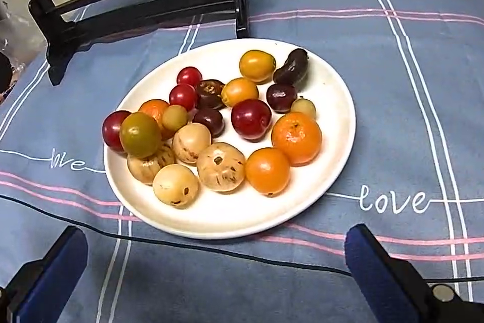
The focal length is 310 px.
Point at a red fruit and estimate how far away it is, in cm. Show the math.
Pixel: (251, 116)
Endpoints: (251, 99), (251, 140)
Apparent size = 140 - 99 = 41 px
True size ≈ 3.9 cm
Depth = focal length · true size / apparent size = 310 · 3.9 / 41 = 29.5 cm
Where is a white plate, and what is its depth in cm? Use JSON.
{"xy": [243, 212], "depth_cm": 26.2}
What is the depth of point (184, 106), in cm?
32.2
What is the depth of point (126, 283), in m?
0.253
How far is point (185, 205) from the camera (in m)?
0.278
